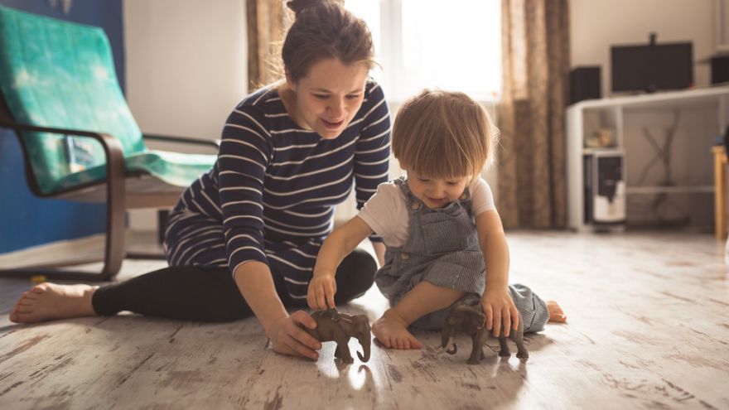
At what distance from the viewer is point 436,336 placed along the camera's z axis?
1.14m

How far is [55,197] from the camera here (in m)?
2.16

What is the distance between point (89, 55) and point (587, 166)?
2.75 meters

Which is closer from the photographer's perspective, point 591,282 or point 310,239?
point 310,239

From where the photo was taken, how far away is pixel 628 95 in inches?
155

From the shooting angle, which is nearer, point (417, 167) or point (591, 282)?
point (417, 167)

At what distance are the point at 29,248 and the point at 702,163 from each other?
3.83m

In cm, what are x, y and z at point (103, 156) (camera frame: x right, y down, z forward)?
(-100, -19, 241)

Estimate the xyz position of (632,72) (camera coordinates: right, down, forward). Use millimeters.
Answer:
(1636, -809, 3836)

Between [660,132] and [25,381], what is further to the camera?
[660,132]

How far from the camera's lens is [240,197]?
115 cm

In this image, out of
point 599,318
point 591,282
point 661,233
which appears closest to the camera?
point 599,318

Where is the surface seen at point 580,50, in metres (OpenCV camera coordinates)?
(1.38, -0.98, 4.00)

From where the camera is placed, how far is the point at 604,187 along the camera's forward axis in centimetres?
364

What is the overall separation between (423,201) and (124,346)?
58 cm

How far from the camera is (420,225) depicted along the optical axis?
3.76 feet

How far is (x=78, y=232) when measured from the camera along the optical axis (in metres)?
3.17

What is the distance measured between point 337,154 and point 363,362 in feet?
1.87

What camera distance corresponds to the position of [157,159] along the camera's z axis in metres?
2.04

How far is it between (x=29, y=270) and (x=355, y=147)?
1.34 metres

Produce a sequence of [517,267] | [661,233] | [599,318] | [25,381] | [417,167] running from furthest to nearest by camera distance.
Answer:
[661,233]
[517,267]
[599,318]
[417,167]
[25,381]

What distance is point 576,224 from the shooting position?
12.5ft

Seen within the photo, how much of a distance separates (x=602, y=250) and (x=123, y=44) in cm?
292
